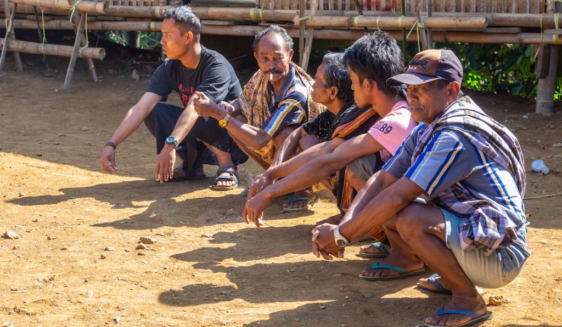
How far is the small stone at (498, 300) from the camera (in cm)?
272.3
